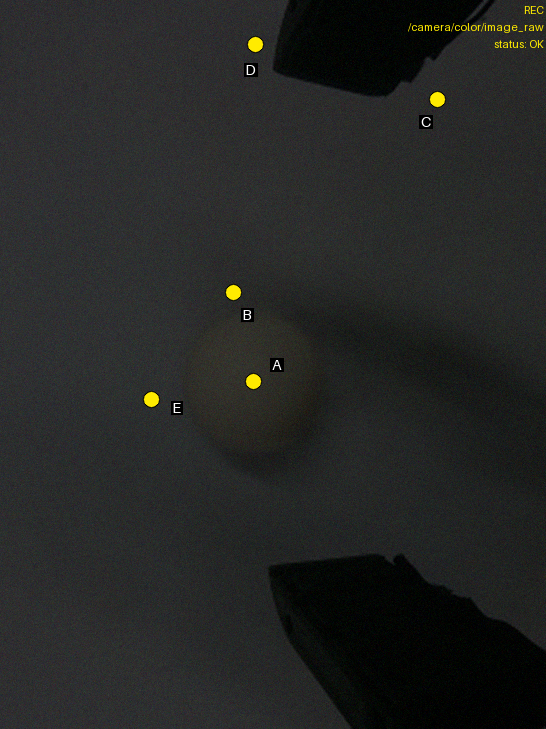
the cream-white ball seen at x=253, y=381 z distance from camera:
124 millimetres
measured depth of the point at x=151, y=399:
165 millimetres
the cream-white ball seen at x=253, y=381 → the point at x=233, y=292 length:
49 millimetres
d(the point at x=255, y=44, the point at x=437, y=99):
64 millimetres
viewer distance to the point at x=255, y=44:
167 millimetres
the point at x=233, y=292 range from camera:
164 millimetres
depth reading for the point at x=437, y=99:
160 millimetres
